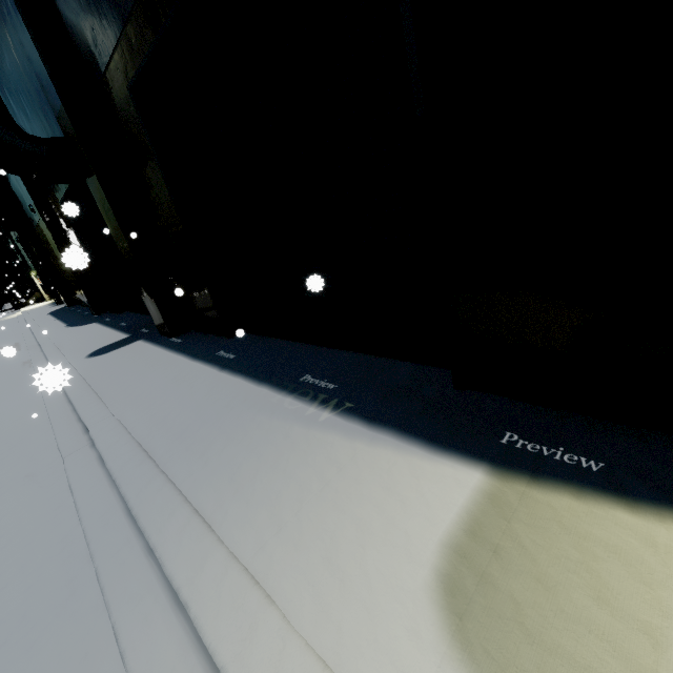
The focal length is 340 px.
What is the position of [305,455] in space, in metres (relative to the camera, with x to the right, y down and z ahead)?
(-0.28, 1.09, 3.06)

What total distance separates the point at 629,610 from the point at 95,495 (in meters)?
4.45

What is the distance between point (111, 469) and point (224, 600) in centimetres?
236

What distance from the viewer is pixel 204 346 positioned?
6.91 metres

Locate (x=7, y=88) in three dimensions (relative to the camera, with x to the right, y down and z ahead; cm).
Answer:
(-1035, -780, 1060)

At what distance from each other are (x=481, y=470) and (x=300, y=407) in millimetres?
2025

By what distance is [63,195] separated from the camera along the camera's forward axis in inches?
452

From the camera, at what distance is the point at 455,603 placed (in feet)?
5.72

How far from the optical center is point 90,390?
239 inches

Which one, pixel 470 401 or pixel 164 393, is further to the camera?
pixel 164 393

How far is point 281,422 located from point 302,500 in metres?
1.14

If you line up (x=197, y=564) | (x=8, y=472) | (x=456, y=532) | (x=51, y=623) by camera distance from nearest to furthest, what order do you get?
(x=456, y=532) → (x=197, y=564) → (x=51, y=623) → (x=8, y=472)

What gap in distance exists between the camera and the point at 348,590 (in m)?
1.93

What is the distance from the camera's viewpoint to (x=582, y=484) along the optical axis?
2.15 m

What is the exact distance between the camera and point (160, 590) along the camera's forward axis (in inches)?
95.2

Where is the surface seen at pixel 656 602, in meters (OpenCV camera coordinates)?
(1.47, 1.22, 1.55)

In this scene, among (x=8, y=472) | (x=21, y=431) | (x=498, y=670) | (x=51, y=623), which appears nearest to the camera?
(x=498, y=670)

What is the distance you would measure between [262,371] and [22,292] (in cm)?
7362

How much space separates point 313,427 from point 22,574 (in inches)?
112

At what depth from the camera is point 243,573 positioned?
2152mm

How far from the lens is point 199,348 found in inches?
270

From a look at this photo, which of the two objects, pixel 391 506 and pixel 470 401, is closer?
pixel 391 506

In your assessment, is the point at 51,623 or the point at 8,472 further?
the point at 8,472
